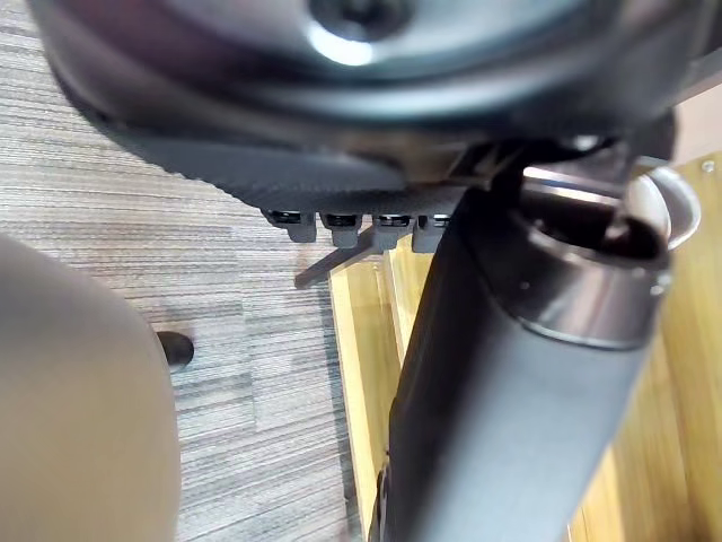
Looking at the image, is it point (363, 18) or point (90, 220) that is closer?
point (363, 18)

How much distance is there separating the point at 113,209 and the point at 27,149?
0.124 metres

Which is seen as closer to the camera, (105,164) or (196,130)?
(196,130)

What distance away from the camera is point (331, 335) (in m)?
0.625

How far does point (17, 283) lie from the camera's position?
13.8 centimetres

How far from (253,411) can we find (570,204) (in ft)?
1.917

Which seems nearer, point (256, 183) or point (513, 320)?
point (513, 320)

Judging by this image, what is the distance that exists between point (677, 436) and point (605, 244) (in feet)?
1.409

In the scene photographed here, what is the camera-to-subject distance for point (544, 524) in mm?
52

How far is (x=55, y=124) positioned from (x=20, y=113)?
0.136 feet

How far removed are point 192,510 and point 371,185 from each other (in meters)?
0.607

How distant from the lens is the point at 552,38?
37 mm

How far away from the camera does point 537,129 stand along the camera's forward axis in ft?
0.147

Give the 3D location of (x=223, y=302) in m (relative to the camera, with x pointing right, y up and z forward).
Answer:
(-0.242, -0.023, 0.540)

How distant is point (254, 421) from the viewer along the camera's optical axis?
542 millimetres

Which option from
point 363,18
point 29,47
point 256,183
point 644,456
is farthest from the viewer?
point 29,47

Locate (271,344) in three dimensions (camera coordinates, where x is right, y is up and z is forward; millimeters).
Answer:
(-175, -97, 569)

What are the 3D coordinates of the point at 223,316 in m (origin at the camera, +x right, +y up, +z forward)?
(-0.240, -0.047, 0.537)

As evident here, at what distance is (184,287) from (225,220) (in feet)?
0.410

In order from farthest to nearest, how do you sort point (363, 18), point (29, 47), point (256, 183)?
point (29, 47) > point (256, 183) > point (363, 18)

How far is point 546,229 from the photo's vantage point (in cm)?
4.5

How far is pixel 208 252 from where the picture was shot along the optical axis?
535 millimetres

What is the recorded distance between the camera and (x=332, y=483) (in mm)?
596
